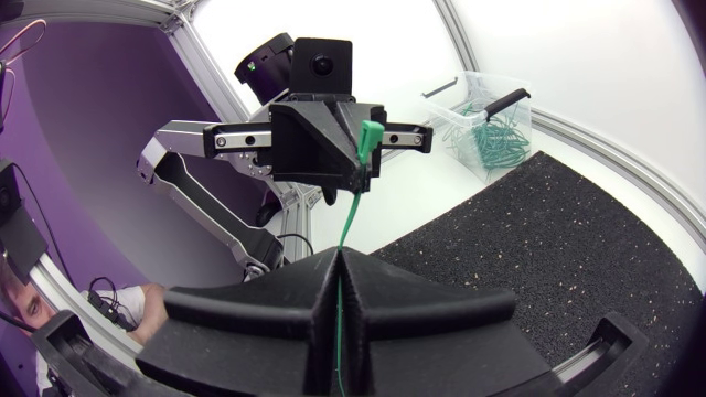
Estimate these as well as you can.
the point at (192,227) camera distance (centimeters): 143
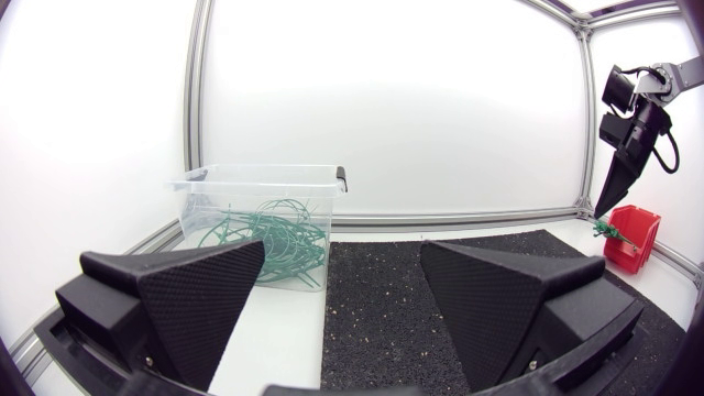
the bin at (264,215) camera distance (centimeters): 32
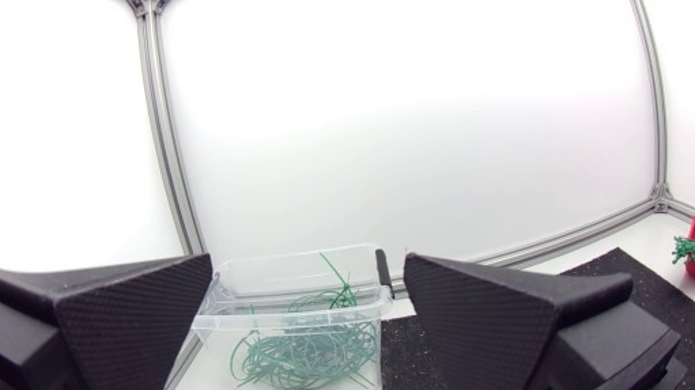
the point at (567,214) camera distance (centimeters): 63
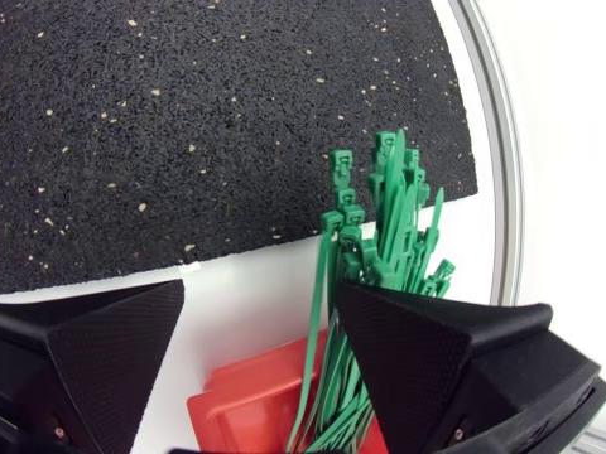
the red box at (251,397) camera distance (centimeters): 13
